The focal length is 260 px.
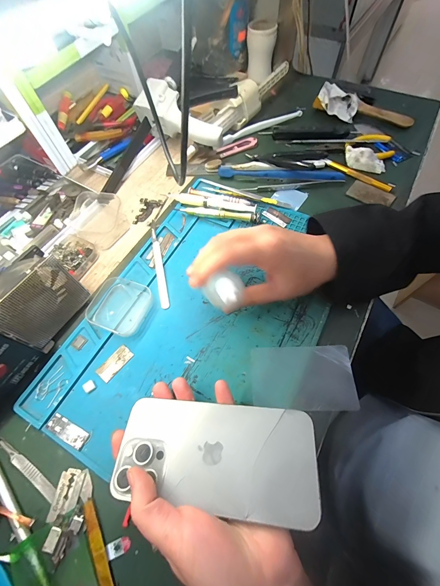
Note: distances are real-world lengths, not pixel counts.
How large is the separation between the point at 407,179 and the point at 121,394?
550 mm

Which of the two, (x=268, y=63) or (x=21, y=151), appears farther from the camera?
(x=268, y=63)

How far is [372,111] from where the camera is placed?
1.462ft

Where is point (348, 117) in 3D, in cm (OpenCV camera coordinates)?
(21.9, -30.1, 44.9)

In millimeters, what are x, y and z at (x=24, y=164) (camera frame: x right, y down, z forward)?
(-322, -212, 432)

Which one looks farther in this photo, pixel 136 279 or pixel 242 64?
pixel 242 64

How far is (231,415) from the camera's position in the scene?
0.736 ft

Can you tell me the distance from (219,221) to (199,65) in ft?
1.27

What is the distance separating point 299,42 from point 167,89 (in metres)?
0.28

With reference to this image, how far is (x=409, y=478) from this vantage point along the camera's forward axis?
0.859ft

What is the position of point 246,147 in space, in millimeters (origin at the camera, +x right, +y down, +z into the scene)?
(44, -242, 435)

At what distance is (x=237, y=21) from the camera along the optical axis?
46.0cm

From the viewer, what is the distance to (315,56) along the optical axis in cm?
96.6

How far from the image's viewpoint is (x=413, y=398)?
12.44 inches

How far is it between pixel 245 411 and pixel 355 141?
43.2 centimetres

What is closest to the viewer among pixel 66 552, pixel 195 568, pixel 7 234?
pixel 195 568

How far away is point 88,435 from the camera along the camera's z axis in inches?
9.98

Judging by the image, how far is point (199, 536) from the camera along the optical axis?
0.16 meters

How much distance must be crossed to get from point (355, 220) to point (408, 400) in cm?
23.1

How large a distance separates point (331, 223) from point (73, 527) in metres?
0.36

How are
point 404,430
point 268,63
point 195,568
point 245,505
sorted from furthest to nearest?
point 268,63 > point 404,430 > point 245,505 > point 195,568

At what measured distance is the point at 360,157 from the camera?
397 mm

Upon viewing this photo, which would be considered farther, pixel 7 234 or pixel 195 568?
pixel 7 234
